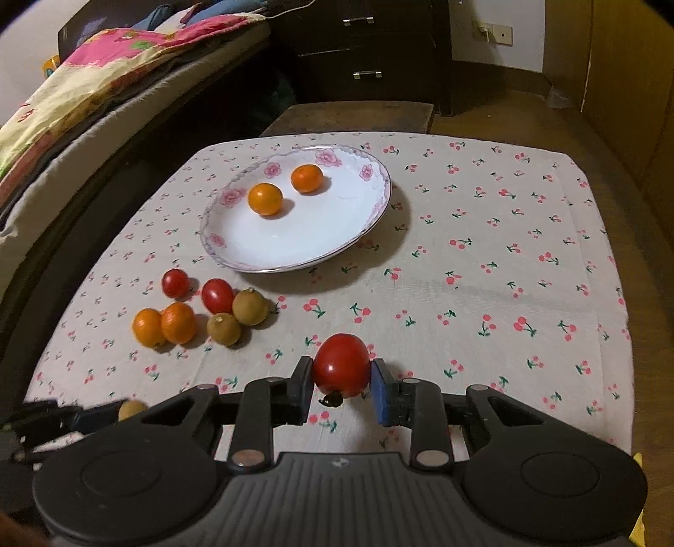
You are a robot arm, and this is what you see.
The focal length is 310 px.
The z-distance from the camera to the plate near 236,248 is 28.8 centimeters.
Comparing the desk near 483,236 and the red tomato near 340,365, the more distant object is the desk.
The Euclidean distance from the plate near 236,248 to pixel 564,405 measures 30.6 centimeters.
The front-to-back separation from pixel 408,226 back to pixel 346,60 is 54.5 centimeters.
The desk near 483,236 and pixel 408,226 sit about 7.0 centimeters from each other.
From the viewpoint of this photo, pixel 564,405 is 16.3 centimeters away.
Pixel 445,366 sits 20.2 centimeters from the camera.
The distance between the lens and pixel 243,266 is 24.8 centimeters.
